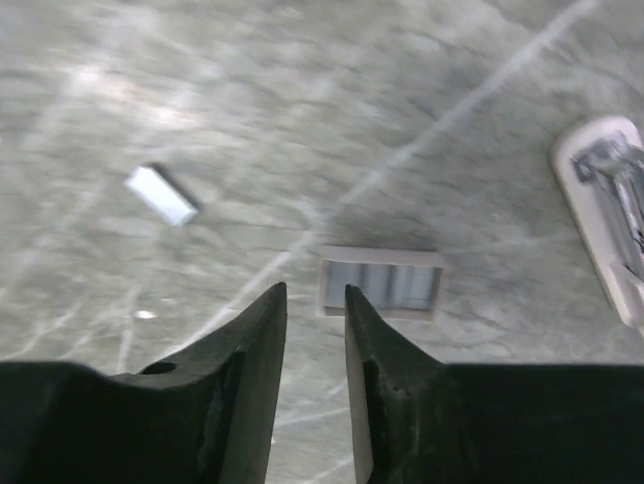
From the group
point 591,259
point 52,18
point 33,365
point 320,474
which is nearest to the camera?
point 33,365

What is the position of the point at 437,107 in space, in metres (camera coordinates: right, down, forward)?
(0.044, -0.051, 0.156)

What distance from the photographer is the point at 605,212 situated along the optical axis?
0.527ft

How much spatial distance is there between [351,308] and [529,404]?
86 mm

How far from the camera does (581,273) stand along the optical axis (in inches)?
7.39

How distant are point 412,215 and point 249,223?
0.231ft

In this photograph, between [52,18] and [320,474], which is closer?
[52,18]

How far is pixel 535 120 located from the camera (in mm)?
157

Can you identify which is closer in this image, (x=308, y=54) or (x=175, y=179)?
(x=308, y=54)

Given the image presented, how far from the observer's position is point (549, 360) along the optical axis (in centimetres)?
21.2

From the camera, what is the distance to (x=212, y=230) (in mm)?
181

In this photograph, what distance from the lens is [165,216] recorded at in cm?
17.9

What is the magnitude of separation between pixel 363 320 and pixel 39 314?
0.182 meters

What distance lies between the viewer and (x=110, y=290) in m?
0.197

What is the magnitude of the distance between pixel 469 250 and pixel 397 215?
0.038 m

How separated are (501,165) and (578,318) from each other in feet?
0.309

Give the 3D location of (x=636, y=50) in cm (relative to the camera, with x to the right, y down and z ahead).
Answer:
(11.3, -6.9, 14.5)

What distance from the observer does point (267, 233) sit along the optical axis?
18.1 cm

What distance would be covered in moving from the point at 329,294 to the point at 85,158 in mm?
118

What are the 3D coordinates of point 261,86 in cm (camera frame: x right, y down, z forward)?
(-2.3, -5.8, 15.3)

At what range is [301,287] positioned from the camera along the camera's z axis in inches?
7.63

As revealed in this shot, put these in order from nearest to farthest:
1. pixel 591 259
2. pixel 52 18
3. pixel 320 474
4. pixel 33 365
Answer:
pixel 33 365, pixel 52 18, pixel 591 259, pixel 320 474
